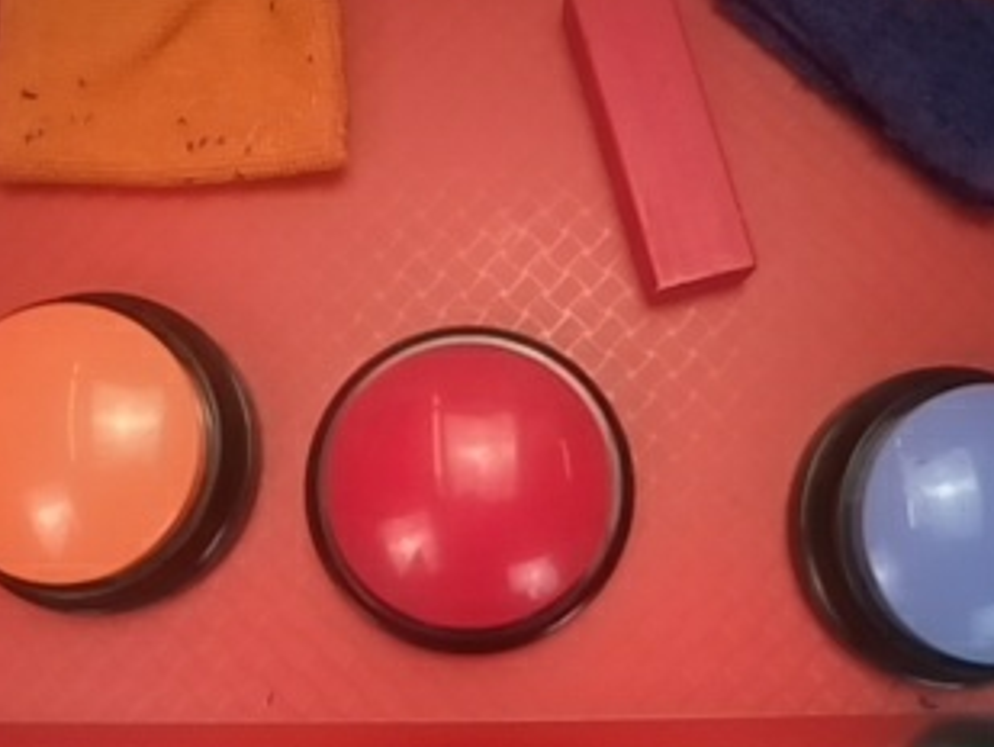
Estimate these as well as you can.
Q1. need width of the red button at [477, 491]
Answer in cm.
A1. 8.0 cm

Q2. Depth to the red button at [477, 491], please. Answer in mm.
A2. 263 mm

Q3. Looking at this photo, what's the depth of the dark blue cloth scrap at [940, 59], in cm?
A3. 29.1 cm

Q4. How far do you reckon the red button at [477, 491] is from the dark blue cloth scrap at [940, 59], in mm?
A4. 179 mm

